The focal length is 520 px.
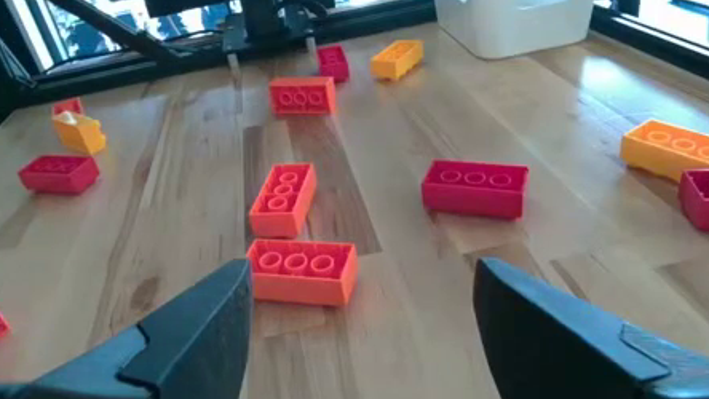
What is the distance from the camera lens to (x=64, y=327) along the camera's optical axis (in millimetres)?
308

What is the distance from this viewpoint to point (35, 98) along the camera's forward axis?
0.672 m

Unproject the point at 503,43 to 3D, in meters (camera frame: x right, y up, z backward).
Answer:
(0.159, 0.168, -0.567)

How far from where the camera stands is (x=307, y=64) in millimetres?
653

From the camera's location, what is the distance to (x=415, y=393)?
24.6cm

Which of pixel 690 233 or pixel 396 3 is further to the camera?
pixel 396 3

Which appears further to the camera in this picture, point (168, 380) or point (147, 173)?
point (147, 173)

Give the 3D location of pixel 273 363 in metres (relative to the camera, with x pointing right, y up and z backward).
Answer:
(-0.043, -0.085, -0.269)

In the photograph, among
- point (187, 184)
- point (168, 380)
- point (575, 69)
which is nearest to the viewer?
point (168, 380)

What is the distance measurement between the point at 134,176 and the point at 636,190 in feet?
1.318

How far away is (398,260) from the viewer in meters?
0.323

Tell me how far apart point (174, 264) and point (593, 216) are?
0.275 m

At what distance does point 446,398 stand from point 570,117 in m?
0.295

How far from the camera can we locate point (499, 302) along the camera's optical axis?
0.312 feet

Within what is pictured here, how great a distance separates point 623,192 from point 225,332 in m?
0.337

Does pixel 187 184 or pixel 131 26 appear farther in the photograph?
pixel 131 26

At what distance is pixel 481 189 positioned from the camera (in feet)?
1.100

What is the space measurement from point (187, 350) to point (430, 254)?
0.877ft

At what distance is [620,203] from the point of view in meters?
0.344

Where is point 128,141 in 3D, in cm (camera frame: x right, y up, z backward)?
(-23.8, 6.1, -52.9)

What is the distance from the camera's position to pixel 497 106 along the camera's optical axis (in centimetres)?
48.2

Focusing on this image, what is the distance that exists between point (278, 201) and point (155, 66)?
438 millimetres

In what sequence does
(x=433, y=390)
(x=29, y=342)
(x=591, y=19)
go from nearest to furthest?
(x=433, y=390) < (x=29, y=342) < (x=591, y=19)
